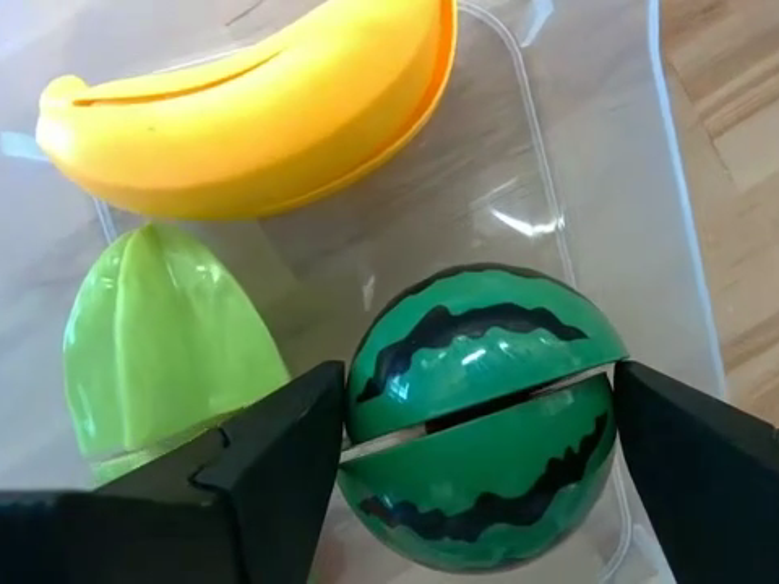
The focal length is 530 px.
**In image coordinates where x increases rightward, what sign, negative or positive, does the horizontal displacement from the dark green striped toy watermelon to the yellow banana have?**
negative

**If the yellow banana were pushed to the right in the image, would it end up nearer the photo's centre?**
yes

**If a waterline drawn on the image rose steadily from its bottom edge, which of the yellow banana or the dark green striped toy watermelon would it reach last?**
the yellow banana

